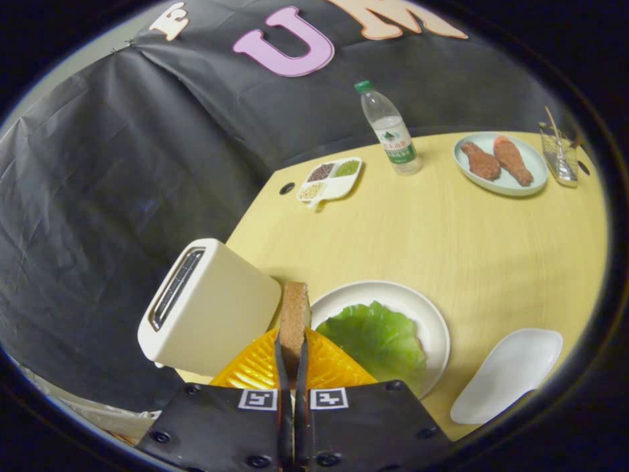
Prompt: How do the tan table @ (461, 237) and the round white plate @ (435, 324) compare, which is closer to the camera?
Response: The round white plate

Prompt: Please tell me the depth of pixel (440, 146) as seen from the camera.
Response: Around 41.2 cm

Prompt: the camera and the cream toaster @ (209, 308) more than 32 cm apart? Answer yes or no.
Response: No

Prompt: What distance separates the tan table @ (461, 237) from pixel (217, 184)?
Response: Around 84.4 cm

Prompt: For this photo, is the green leaf @ (379, 337) or pixel (233, 328) closer to the camera?
Response: The green leaf @ (379, 337)

Prompt: What's the distance from my viewpoint to pixel (416, 204)?
Response: Around 34.4 cm

Prompt: Can you tell how far pixel (184, 125) is from the camera?
Response: Around 65.5 cm

